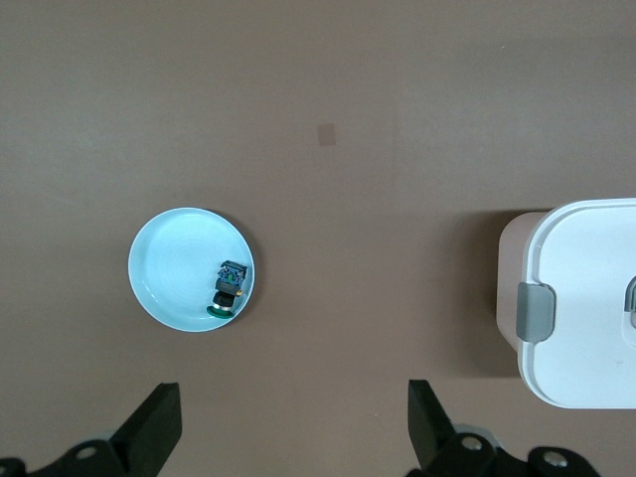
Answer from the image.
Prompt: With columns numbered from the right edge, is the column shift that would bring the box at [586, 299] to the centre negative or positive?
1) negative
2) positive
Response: 2) positive

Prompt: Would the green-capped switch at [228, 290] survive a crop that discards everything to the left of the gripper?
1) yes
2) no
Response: 2) no

